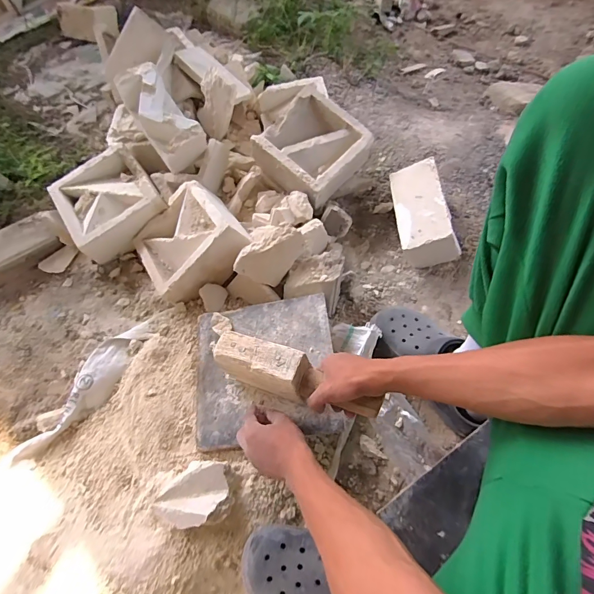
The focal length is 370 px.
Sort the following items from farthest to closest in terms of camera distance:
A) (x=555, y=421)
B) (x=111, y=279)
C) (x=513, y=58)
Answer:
(x=513, y=58)
(x=111, y=279)
(x=555, y=421)

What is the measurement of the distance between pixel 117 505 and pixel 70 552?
87 mm

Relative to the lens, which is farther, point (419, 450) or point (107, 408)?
point (107, 408)

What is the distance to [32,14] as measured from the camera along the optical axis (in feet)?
4.55

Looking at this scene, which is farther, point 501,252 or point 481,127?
point 481,127

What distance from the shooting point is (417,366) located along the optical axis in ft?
1.42

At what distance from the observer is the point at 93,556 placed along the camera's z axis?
1.792 ft

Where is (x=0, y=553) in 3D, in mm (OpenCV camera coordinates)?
(-466, 403, 586)

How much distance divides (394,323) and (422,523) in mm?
316

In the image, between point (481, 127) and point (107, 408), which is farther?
point (481, 127)

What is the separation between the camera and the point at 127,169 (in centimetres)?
87.3

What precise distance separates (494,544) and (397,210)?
62.1cm

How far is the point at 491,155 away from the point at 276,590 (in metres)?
1.02

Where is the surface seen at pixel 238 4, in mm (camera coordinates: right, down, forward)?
(-191, -958, 1221)

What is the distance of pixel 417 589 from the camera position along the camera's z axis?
0.27 m

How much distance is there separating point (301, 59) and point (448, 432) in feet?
3.65

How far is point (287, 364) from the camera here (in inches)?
20.42

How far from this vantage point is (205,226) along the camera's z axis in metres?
0.77

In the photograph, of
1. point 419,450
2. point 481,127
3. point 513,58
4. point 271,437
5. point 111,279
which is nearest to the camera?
point 271,437

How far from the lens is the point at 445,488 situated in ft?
1.62

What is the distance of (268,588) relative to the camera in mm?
491

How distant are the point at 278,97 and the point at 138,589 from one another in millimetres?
1050

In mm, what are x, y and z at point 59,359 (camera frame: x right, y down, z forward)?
(-477, 125, 749)
